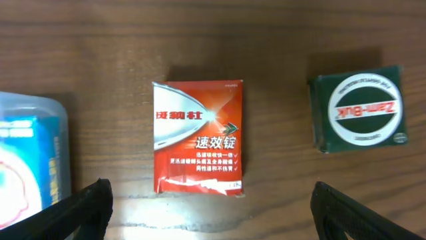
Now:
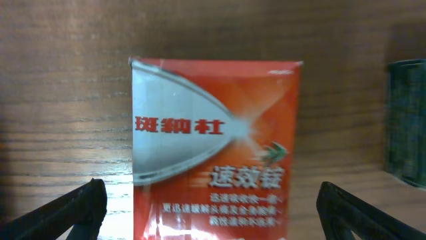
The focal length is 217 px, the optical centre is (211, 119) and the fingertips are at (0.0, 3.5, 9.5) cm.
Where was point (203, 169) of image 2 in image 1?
[191, 138]
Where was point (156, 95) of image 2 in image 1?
[166, 99]
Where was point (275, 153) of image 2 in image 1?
[230, 128]
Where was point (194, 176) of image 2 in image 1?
[187, 142]
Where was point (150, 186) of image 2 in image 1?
[163, 149]
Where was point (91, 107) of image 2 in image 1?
[128, 111]
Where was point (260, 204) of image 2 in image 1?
[223, 158]
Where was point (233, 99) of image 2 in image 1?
[206, 100]
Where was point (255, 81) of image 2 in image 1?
[218, 91]
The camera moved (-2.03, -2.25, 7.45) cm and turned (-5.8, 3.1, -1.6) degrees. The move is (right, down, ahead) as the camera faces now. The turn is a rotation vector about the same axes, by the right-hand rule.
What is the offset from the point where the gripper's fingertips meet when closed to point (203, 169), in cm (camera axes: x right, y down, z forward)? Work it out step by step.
In image 1: (191, 138)
Lens distortion: small
Without the rotation = (191, 138) rotated by (5.8, -3.1, 1.6) degrees = (179, 115)
Parallax in y = 115 - 169 = -54 px
Pixels from centre = 115 - 119 = -4 px
Depth = (focal length * move down - pixels from centre * move ahead) / parallax = (217 * (-2.25) - (-4) * 7.45) / (-54) = (-488.25 - (-29.8)) / (-54) = -458.45 / (-54) = 8.5 cm
Right of the camera = (x - centre x) * depth / focal length = (203 - 211) * 8.5 / 217 = -0.3 cm
Down from the camera = (y - centre y) * depth / focal length = (169 - 119) * 8.5 / 217 = 2.0 cm
Offset = (right, down, depth) - fingertips = (-0.3, 2.0, 8.5) - (0.0, 3.5, 9.5) = (-0.3, -1.5, -1.0) cm
Between the fingers? maybe
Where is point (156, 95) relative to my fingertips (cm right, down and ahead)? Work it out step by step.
In image 1: (166, 99)
Lens distortion: small
Without the rotation = (166, 99) rotated by (5.8, -3.1, 1.6) degrees = (154, 75)
Parallax in y = 75 - 95 = -20 px
Pixels from centre = 75 - 119 = -44 px
Depth = (focal length * move down - pixels from centre * move ahead) / parallax = (217 * (-2.25) - (-44) * 7.45) / (-20) = (-488.25 - (-327.8)) / (-20) = -160.45 / (-20) = 8.0 cm
Right of the camera = (x - centre x) * depth / focal length = (156 - 211) * 8.0 / 217 = -2.0 cm
Down from the camera = (y - centre y) * depth / focal length = (95 - 119) * 8.0 / 217 = -0.9 cm
Offset = (right, down, depth) - fingertips = (-2.0, -0.9, 8.0) - (0.0, 3.5, 9.5) = (-2.0, -4.4, -1.5) cm
Between the fingers? no
